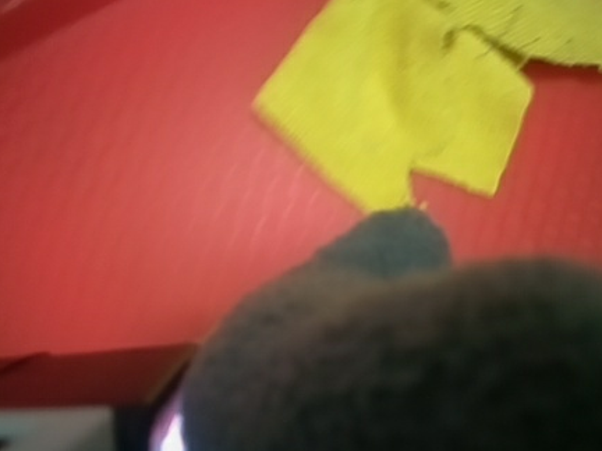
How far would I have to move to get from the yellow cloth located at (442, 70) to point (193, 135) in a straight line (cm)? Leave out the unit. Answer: 10.0
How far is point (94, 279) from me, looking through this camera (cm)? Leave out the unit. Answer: 18.3
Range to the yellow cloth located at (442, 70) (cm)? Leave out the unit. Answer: 16.8
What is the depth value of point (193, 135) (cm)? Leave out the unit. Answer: 18.4
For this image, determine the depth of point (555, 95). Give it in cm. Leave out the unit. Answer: 18.3
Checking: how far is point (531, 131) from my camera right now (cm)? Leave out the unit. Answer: 18.3
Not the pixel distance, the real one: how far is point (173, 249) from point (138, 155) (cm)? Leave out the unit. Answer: 4.0
